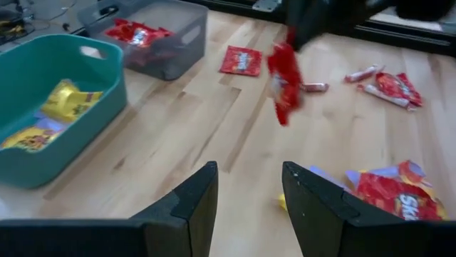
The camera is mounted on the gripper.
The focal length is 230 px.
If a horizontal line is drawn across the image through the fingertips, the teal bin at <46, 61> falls above it.
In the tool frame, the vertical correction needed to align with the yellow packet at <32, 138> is 4.9 cm down.
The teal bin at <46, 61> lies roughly 37.8 cm from the fingertips.
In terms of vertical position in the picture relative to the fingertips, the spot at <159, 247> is further down.
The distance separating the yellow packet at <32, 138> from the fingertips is 30.4 cm.
